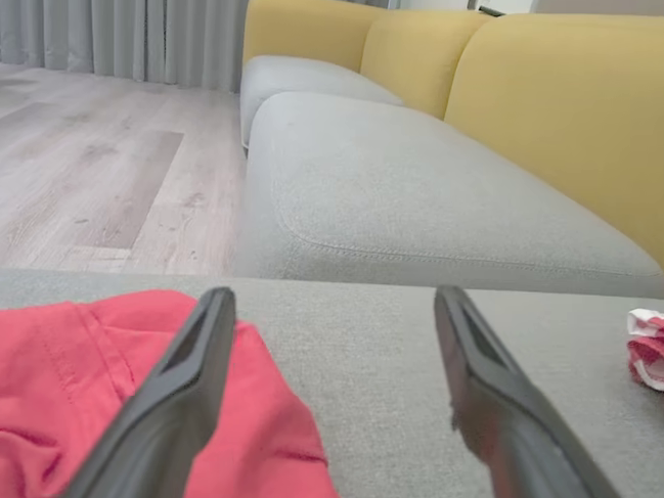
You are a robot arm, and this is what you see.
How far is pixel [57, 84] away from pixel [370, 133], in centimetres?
Close to 250.3 centimetres.
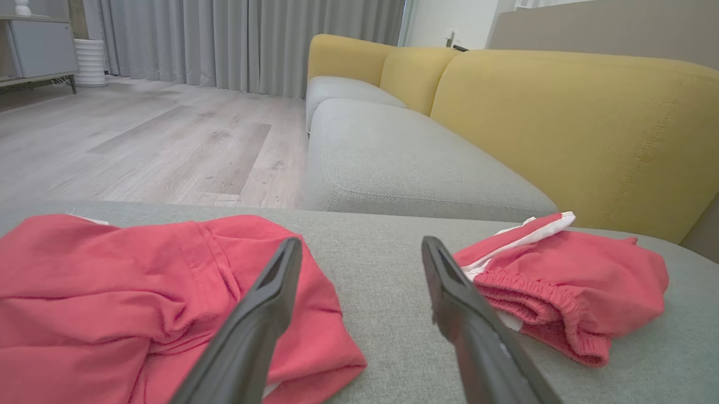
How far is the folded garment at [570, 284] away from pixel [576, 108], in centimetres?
Close to 70.1 centimetres.
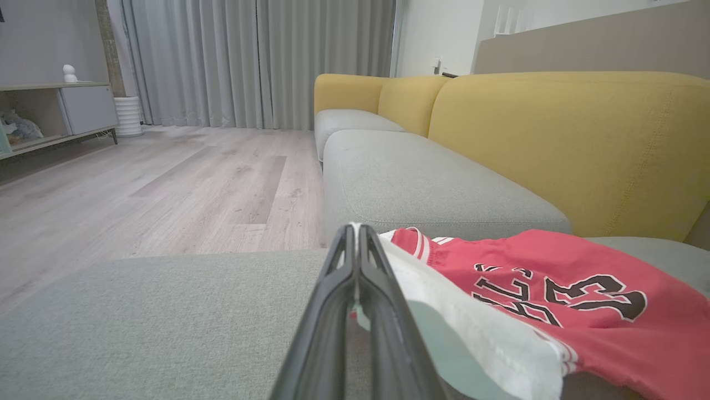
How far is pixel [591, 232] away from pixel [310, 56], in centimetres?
Close to 330.0 centimetres.
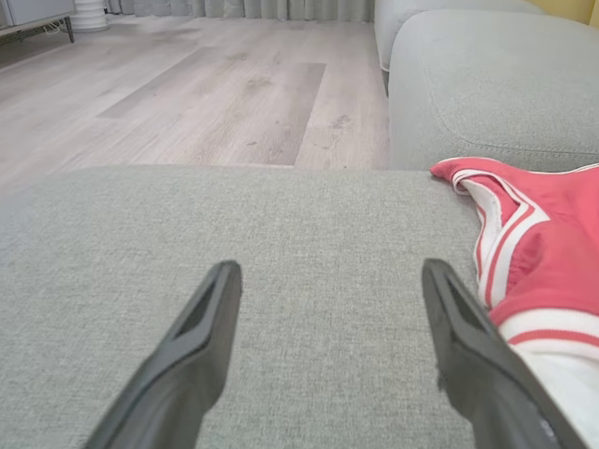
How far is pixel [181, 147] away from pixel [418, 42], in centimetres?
Close to 72.2 centimetres.
